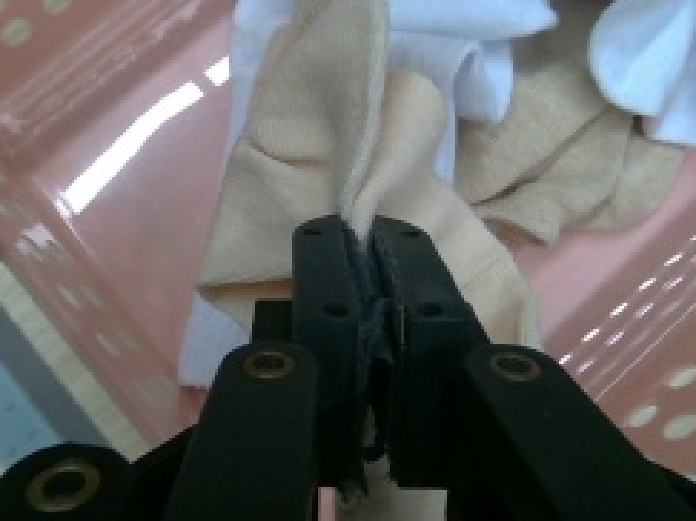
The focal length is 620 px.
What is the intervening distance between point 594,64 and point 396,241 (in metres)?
0.092

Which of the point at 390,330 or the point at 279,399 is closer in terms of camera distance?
the point at 279,399

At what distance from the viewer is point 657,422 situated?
0.166 metres

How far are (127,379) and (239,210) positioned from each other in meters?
0.050

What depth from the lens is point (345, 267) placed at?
93mm

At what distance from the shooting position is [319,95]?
124 mm

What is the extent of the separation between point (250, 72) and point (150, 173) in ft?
0.143

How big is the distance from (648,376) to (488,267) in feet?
0.250

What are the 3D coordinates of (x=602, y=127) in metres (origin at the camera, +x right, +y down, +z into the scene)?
(0.072, -0.038, 0.180)

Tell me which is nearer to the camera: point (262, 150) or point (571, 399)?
point (571, 399)

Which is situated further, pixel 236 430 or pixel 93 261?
pixel 93 261

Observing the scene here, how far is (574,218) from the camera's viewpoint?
0.178 metres

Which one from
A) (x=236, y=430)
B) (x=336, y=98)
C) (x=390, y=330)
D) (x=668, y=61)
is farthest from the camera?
(x=668, y=61)

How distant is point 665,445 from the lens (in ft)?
0.515

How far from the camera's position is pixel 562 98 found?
173 mm

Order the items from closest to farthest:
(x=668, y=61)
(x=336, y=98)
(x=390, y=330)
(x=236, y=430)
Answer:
1. (x=236, y=430)
2. (x=390, y=330)
3. (x=336, y=98)
4. (x=668, y=61)

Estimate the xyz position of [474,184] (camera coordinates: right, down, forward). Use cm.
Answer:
(3.4, -2.1, 17.1)

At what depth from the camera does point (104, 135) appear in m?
0.188

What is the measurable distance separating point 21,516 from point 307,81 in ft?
0.312

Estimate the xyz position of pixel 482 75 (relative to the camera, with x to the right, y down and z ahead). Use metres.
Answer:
(0.033, -0.046, 0.156)

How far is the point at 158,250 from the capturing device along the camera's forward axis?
7.30 inches

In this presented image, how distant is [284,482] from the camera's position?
0.056 metres

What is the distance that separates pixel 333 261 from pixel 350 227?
2.1 centimetres
